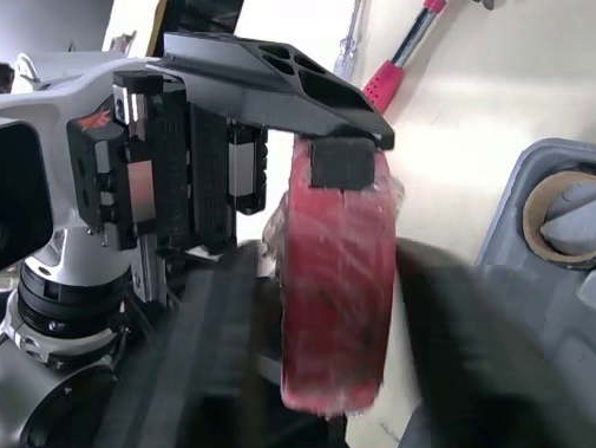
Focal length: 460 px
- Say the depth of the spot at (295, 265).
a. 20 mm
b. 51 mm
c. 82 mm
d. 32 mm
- c. 82 mm
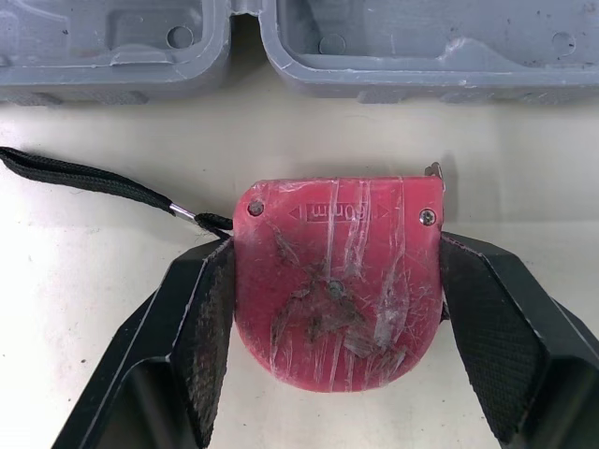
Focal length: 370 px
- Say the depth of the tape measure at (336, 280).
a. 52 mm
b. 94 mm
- b. 94 mm
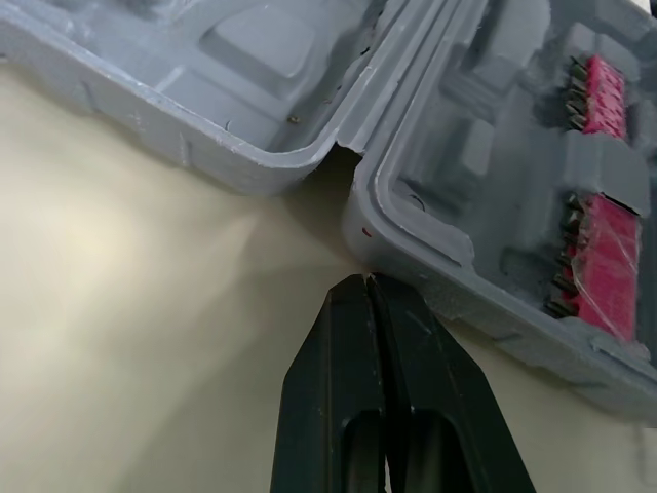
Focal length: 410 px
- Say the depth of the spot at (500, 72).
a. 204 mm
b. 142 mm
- b. 142 mm
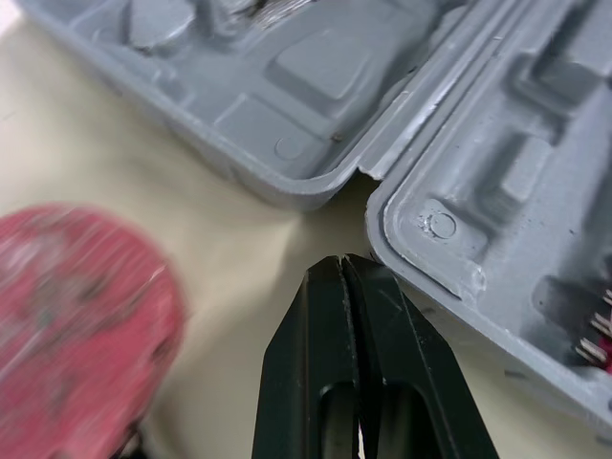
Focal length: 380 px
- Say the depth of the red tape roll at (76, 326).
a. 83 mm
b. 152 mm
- a. 83 mm
